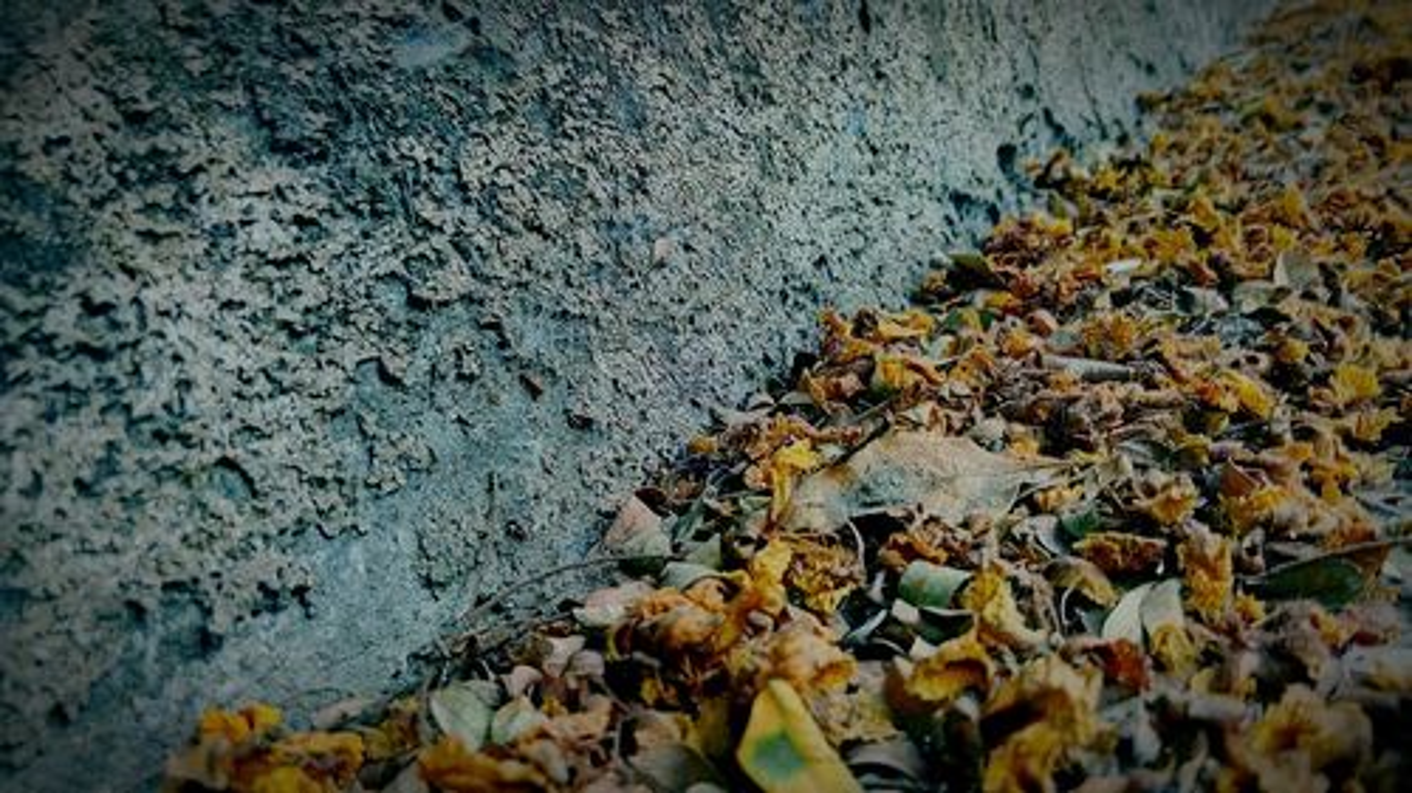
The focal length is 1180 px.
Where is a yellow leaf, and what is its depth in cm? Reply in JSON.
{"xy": [1207, 574], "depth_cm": 47.0}
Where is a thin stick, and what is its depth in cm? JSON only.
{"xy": [552, 574], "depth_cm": 50.3}
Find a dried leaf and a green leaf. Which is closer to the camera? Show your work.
Dried leaf: at (913, 481), depth ≈ 55.0 cm
Green leaf: at (789, 746), depth ≈ 40.4 cm
Compare the depths: 40.4 < 55.0
Closer: green leaf
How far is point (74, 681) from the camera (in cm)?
39.9
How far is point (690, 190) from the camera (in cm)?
61.7
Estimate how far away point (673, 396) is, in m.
0.600
